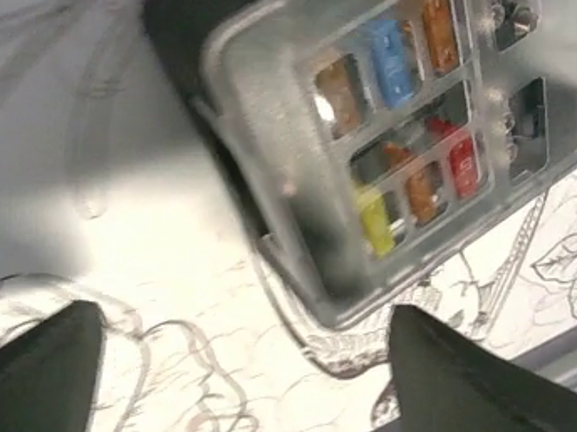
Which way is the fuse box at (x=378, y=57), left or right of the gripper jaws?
Right

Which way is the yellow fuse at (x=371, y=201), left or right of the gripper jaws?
Right

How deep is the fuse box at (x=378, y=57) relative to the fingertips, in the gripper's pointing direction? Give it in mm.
24 mm

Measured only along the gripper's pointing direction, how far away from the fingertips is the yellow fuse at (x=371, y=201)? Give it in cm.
1.5 cm

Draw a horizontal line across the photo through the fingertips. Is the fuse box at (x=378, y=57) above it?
Yes

